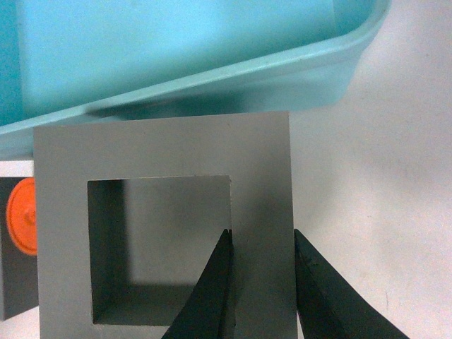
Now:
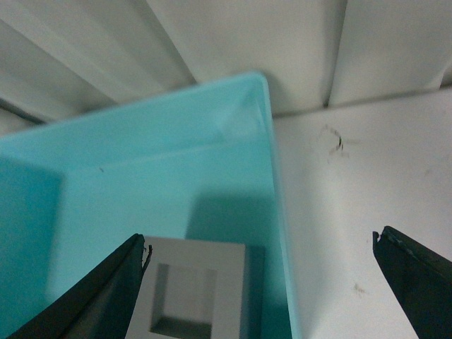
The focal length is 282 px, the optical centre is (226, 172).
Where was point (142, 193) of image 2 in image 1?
out of view
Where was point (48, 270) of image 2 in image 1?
[20, 70]
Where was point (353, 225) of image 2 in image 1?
out of view
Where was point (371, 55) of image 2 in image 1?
out of view
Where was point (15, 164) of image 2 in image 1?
out of view
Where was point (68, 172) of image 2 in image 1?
out of view
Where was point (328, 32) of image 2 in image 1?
out of view
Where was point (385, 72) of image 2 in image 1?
out of view
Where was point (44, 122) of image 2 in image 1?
out of view
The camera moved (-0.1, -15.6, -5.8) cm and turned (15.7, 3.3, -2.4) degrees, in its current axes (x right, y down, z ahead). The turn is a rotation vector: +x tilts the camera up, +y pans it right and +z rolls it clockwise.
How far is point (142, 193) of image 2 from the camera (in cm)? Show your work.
In image 1: out of view, so can't triangulate
Depth by eye ≈ 34.3 cm
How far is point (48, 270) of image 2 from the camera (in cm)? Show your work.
In image 1: (20, 70)
Lens distortion: small
Corrected for the turn = (20, 70) rotated by (-15.7, -3.3, 2.4) degrees = (11, 140)
Shift in y = 140 - 270 = -130 px
Pixels from centre = 140 - 172 = -32 px
Depth = (focal length × move down - pixels from centre × move ahead) / shift = (282 × (-15.6) - (-32) × (-5.8)) / (-130) = (-4399.2 - 185.6) / (-130) = -4584.8 / (-130) = 35.3 cm
